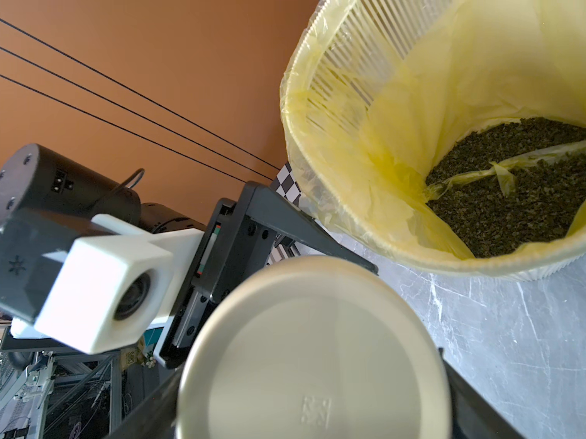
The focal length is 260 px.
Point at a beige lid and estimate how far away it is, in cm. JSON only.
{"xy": [313, 378], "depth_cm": 7.2}
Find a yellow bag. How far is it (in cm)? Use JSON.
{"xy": [405, 74], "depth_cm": 28.7}
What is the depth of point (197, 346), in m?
0.073
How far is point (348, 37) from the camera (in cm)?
24.1
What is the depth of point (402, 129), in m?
0.325
